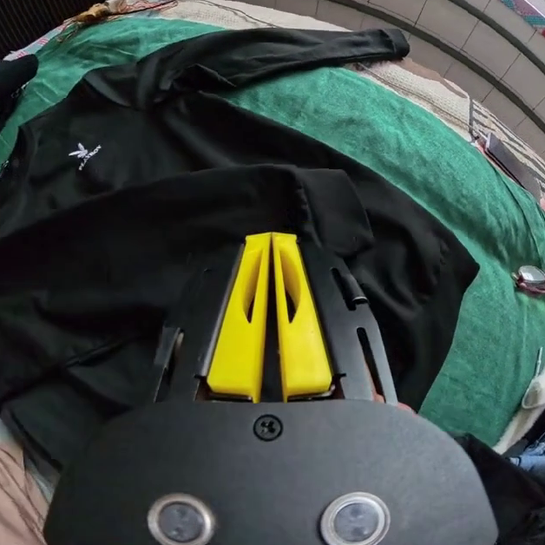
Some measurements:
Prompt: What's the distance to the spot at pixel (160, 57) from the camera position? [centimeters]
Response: Around 31.0 centimeters.

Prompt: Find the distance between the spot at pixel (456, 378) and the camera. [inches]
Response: Around 9.9 inches.

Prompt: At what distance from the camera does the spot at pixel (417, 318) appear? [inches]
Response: Around 9.5 inches.

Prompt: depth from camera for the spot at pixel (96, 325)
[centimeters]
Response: Around 23.7 centimeters.

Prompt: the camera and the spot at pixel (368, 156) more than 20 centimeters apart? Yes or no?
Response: Yes.

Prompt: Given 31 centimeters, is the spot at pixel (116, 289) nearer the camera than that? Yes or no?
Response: Yes.

